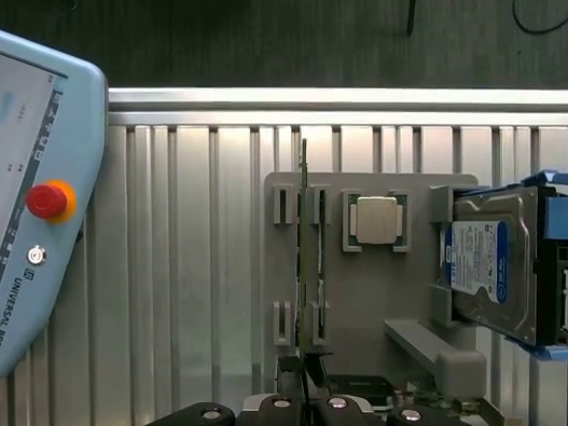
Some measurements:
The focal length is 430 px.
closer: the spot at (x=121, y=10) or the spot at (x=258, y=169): The spot at (x=258, y=169)
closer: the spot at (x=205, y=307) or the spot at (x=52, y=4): The spot at (x=205, y=307)
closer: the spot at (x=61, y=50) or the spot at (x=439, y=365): The spot at (x=439, y=365)
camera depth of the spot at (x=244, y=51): 1.26 meters
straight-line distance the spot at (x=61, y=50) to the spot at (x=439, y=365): 1.33 meters
